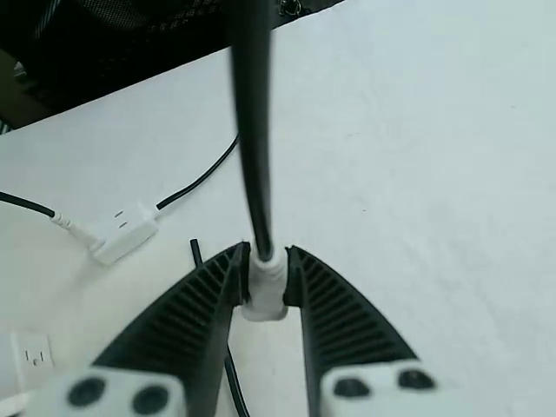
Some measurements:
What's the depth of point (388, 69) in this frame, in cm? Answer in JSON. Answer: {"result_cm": 32}
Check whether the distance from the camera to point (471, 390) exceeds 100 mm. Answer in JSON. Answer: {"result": true}
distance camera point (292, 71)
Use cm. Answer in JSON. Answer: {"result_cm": 35}
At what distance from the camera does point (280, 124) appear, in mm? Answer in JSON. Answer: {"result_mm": 327}
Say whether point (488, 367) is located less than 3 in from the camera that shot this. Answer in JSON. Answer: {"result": false}
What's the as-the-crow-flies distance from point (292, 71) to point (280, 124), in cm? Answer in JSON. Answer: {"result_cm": 6}
